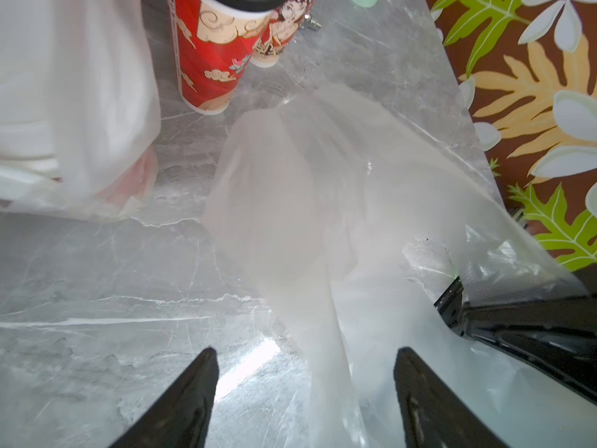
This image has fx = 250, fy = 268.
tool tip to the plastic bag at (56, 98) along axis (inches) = 1.7
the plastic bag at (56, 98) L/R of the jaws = left
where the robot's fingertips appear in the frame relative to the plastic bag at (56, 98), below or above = below
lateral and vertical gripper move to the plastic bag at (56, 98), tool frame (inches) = 3.8 left, then 3.3 up
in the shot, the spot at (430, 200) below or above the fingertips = above
